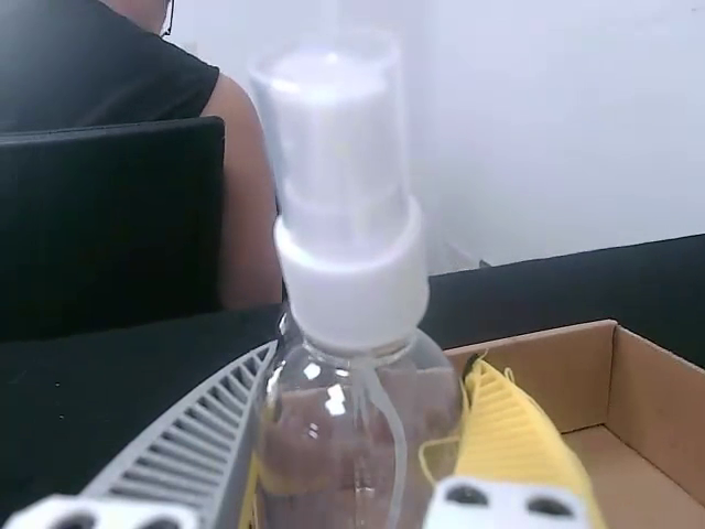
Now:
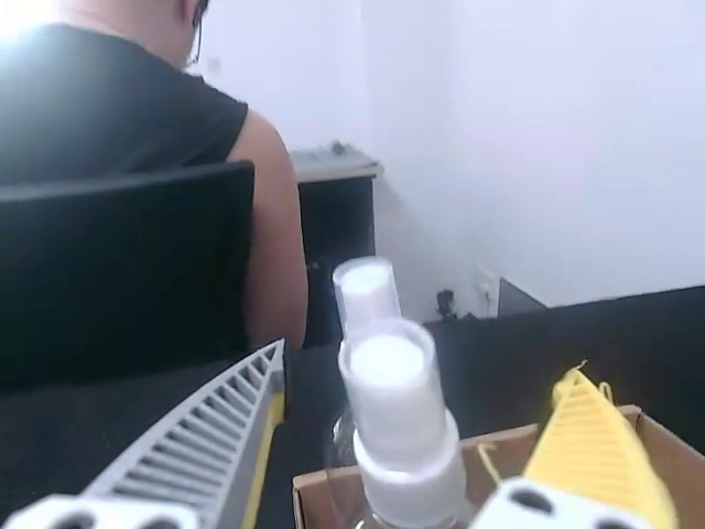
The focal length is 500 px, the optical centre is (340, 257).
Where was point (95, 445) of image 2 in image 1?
[45, 395]
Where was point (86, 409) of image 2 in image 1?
[38, 362]
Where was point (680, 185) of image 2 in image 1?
[654, 152]
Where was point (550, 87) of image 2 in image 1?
[526, 59]
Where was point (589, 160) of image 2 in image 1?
[565, 131]
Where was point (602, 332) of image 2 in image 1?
[576, 278]
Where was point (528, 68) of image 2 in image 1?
[504, 41]
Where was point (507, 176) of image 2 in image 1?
[484, 152]
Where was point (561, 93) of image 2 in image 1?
[536, 64]
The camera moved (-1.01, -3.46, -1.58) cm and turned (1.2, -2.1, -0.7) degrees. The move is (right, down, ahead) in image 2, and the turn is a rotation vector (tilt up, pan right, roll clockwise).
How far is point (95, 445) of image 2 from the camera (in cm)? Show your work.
Match in image 1: (45, 395)
Lens distortion: small
Without the rotation = (45, 395) rotated by (-1.2, 2.1, 0.7) degrees = (66, 400)
Parallax in y = 400 - 445 = -45 px
Pixels from centre = 400 - 257 = 143 px
Depth = (focal length * move down - pixels from centre * move ahead) / parallax = (500 * (-3.46) - 143 * (-1.58)) / (-45) = (-1730 - (-225.94)) / (-45) = -1504.06 / (-45) = 33.4 cm
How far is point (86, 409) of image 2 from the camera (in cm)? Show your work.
Match in image 1: (38, 362)
Lens distortion: small
Without the rotation = (38, 362) rotated by (-1.2, 2.1, 0.7) degrees = (60, 367)
Parallax in y = 367 - 409 = -42 px
Pixels from centre = 367 - 257 = 110 px
Depth = (focal length * move down - pixels from centre * move ahead) / parallax = (500 * (-3.46) - 110 * (-1.58)) / (-42) = (-1730 - (-173.8)) / (-42) = -1556.2 / (-42) = 37.1 cm
